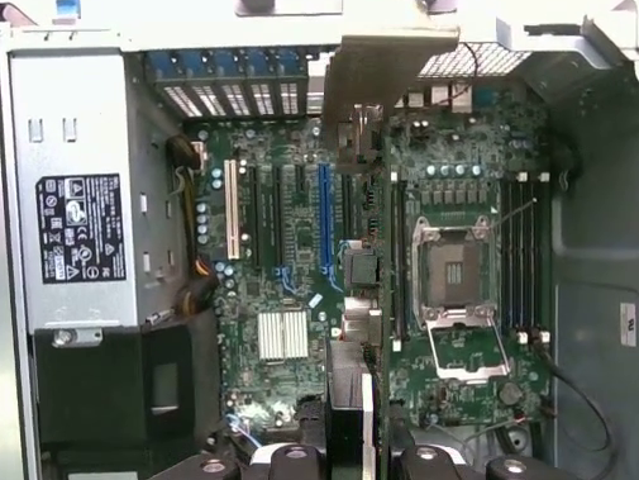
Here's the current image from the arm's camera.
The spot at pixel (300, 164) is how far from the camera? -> 44.8 cm
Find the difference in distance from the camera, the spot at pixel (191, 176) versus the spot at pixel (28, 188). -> 14.4 cm
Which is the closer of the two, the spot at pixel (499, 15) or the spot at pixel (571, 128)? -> the spot at pixel (499, 15)
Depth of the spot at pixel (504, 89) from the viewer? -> 44.1 cm
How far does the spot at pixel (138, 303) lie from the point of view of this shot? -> 30.6 cm
